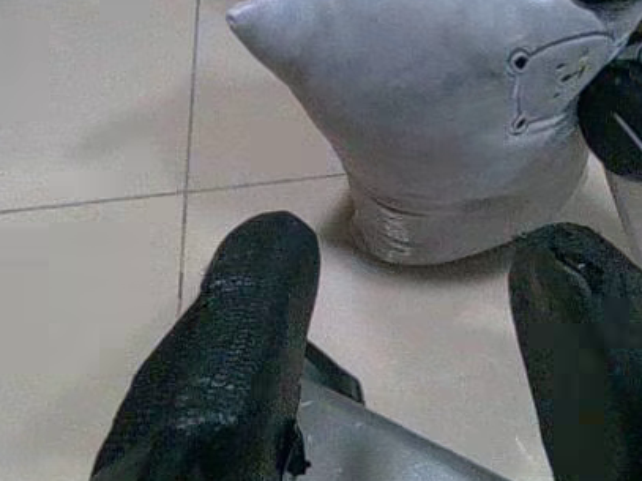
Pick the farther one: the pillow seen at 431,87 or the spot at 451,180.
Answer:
spot at 451,180
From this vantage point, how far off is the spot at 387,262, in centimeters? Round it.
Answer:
69
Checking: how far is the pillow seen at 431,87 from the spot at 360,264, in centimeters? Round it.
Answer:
32
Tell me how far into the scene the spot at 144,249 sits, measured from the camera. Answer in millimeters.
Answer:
731
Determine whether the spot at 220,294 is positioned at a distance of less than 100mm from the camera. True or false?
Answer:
True
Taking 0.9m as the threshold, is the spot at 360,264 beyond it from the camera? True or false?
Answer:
False
